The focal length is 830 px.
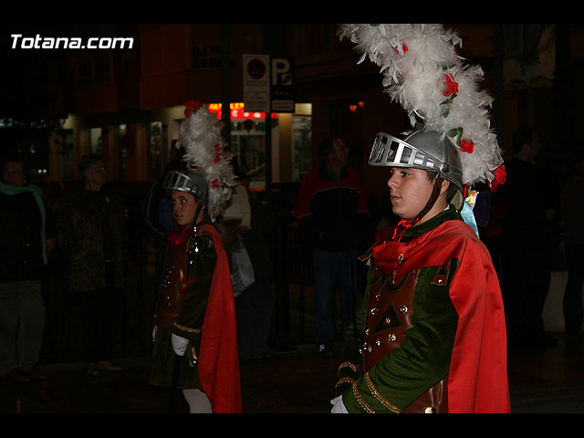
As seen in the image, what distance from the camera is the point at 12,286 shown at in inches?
301

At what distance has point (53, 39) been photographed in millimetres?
30391

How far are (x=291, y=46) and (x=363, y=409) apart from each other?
29.2m

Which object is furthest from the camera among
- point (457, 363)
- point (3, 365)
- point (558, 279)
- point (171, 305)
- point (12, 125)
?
point (12, 125)

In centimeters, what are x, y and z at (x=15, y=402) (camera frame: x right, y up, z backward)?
(-234, -156, -701)

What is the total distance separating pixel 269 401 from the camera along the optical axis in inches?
274

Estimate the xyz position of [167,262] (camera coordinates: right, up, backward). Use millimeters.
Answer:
(-827, -288, -5500)

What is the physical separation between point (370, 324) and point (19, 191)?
520 centimetres

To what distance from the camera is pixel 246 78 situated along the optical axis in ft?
35.3

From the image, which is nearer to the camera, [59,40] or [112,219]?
[112,219]

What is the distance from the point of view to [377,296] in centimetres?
353

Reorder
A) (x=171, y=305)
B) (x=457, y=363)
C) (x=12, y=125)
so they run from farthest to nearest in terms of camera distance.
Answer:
(x=12, y=125), (x=171, y=305), (x=457, y=363)

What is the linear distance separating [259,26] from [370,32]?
102 ft

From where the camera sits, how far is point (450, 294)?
324cm

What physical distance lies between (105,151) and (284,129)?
1289 centimetres

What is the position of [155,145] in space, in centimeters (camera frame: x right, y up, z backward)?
(-661, 356, -4016)

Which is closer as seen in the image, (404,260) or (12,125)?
(404,260)

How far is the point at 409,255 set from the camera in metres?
3.40

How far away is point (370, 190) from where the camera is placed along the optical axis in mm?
28859

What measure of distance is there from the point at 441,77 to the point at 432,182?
1.47 ft

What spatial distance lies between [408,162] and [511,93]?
24.8 meters

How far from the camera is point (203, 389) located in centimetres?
525
